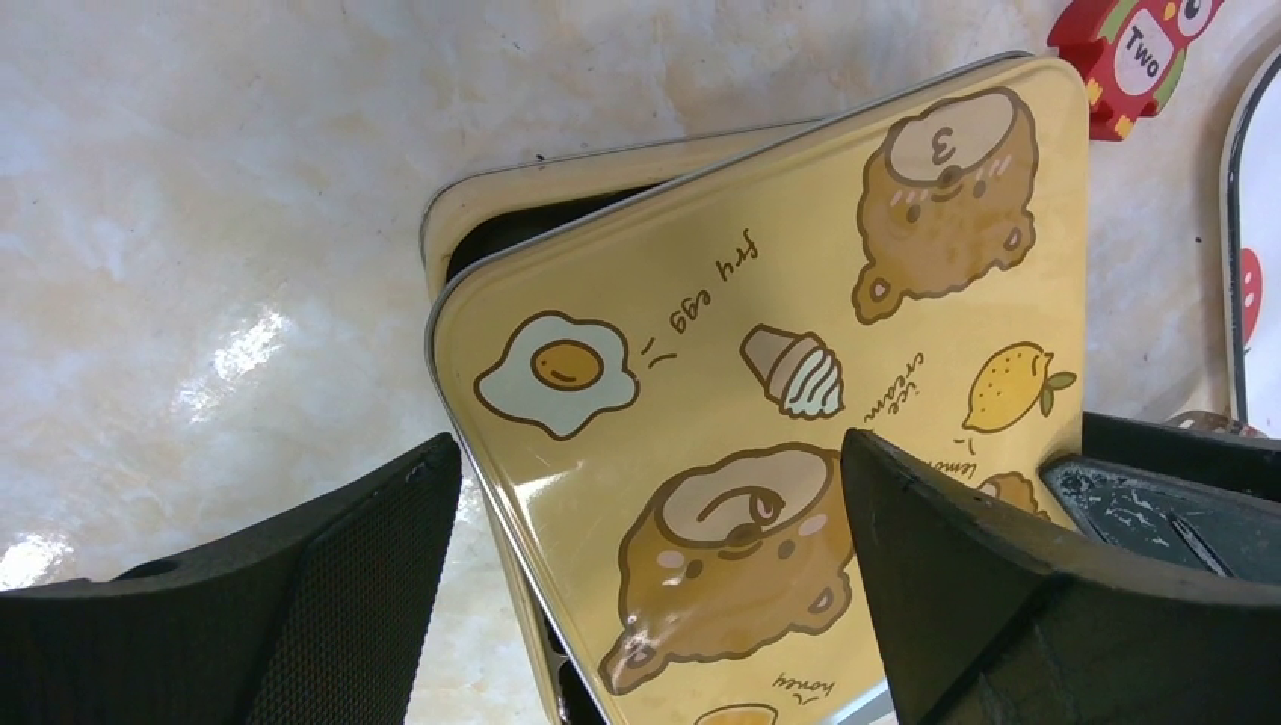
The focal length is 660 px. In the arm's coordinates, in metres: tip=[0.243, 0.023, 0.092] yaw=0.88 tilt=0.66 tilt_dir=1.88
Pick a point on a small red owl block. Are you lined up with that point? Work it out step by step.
Small red owl block: at (1123, 38)
Spot straight below the gripper: (638, 433)
Error right in the picture ≈ 0.207 m
Error up in the picture ≈ 0.104 m
Picture right, in the arm's axes = (cos(yaw), sin(yaw)) = (cos(0.88), sin(0.88)) = (0.637, 0.771)
Picture up, in the arm's axes = (-sin(yaw), cos(yaw)) = (-0.771, 0.637)
Move = error right * picture right + error up * picture up = 0.207 * (0.637, 0.771) + 0.104 * (-0.771, 0.637) = (0.052, 0.226) m
Goal = tip + move = (0.243, 0.023) + (0.052, 0.226) = (0.295, 0.249) m
Length of the move = sqrt(0.052^2 + 0.226^2) = 0.232 m
Lined up (within 0.02 m)? 0.232 >= 0.02, so no
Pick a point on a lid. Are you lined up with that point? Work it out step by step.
Lid: at (830, 290)
Spot straight below the gripper: (638, 433)
Error right in the picture ≈ 0.051 m
Error up in the picture ≈ 0.031 m
Picture right, in the arm's axes = (cos(yaw), sin(yaw)) = (cos(0.88), sin(0.88)) = (0.637, 0.771)
Picture up, in the arm's axes = (-sin(yaw), cos(yaw)) = (-0.771, 0.637)
Move = error right * picture right + error up * picture up = 0.051 * (0.637, 0.771) + 0.031 * (-0.771, 0.637) = (0.009, 0.059) m
Goal = tip + move = (0.243, 0.023) + (0.009, 0.059) = (0.252, 0.082) m
Length of the move = sqrt(0.009^2 + 0.059^2) = 0.060 m
Lined up (within 0.02 m)? 0.060 >= 0.02, so no
